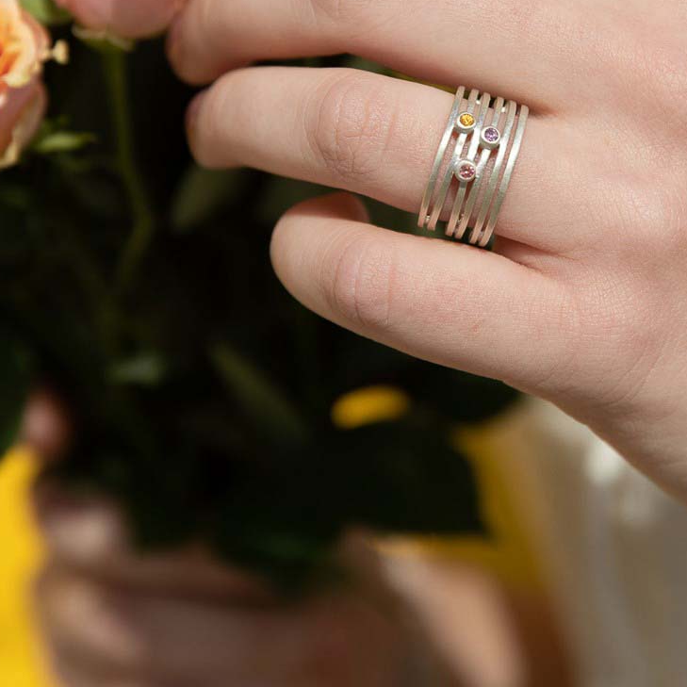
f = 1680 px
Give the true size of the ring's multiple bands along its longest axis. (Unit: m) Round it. Best guess, 0.02 m.
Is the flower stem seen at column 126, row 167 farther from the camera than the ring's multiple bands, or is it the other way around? That would be the flower stem.
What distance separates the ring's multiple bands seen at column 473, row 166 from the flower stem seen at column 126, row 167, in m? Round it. Just about 0.07 m.
